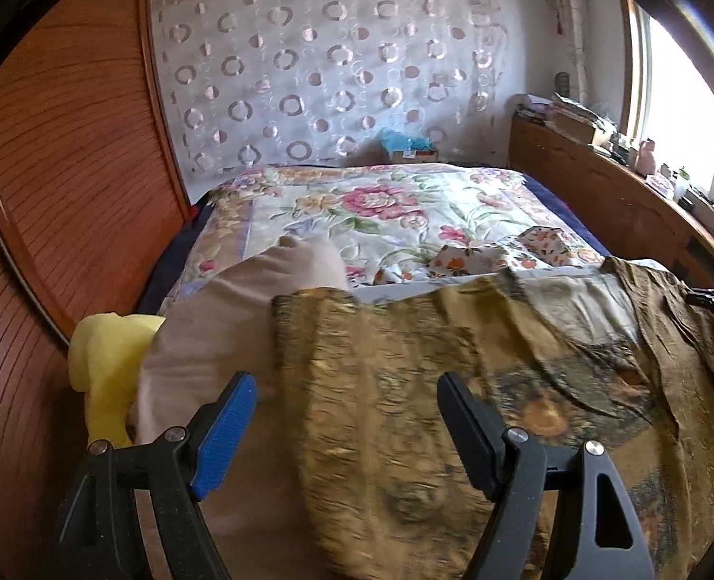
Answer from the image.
Q1. Tell me the distance between the camera and point (x=216, y=80).
A1. Roughly 1246 millimeters

Q2. depth of point (x=484, y=191)
A2. Roughly 999 millimeters

Q3. Point (x=260, y=496) further away than point (x=119, y=432)? Return a boolean.
A3. False

Q4. Farther one, point (x=477, y=163) or point (x=228, y=501)?
A4. Point (x=477, y=163)

Q5. From the camera, how far is point (x=442, y=154)?
A5. Roughly 1780 millimeters

Q6. Compute the norm of the vector from point (x=228, y=501) to point (x=119, y=432).
A6. Roughly 201 millimeters

Q7. I want to know how far point (x=442, y=154) is from point (x=260, y=496).
A7. Roughly 2059 millimeters

